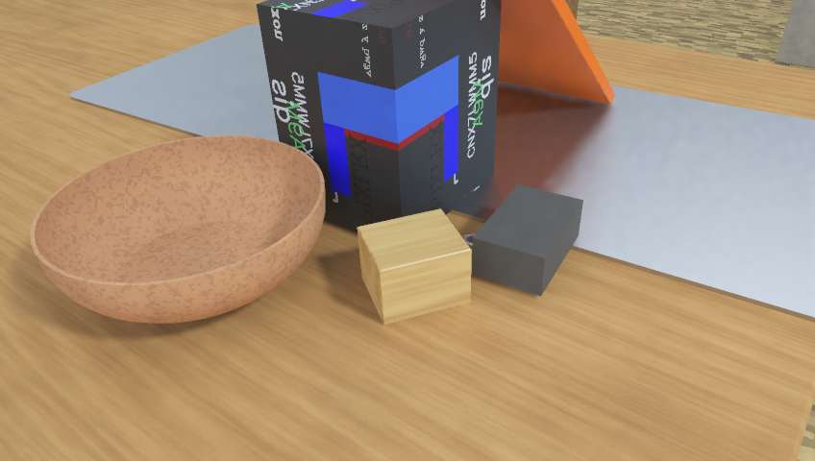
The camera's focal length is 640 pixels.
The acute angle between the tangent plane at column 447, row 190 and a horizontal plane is 90 deg.
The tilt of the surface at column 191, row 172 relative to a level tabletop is 65 deg.
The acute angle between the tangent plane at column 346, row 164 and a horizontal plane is 90 deg.
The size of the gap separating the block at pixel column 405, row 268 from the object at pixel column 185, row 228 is 1.6 centimetres.
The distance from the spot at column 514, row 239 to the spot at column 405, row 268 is 5.5 centimetres.
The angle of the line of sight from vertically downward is 56 deg.
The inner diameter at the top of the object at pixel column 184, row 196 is 12.3 centimetres.
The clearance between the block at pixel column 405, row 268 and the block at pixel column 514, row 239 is 0.8 centimetres.
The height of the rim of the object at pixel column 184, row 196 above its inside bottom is 3.8 centimetres.
